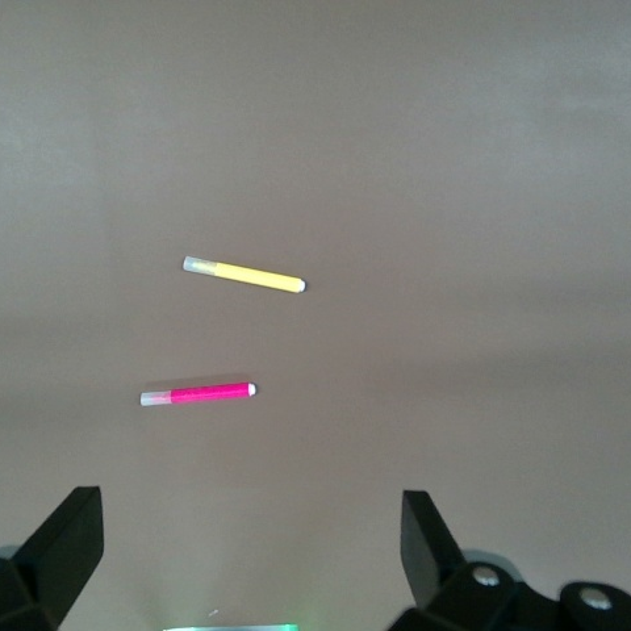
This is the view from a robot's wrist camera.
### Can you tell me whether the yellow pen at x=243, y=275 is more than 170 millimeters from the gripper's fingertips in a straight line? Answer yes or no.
Yes.

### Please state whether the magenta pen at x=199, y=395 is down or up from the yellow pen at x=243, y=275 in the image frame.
Down.

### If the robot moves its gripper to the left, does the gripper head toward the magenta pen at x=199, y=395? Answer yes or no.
Yes.

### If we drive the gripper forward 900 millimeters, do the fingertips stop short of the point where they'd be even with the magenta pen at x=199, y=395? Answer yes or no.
No.

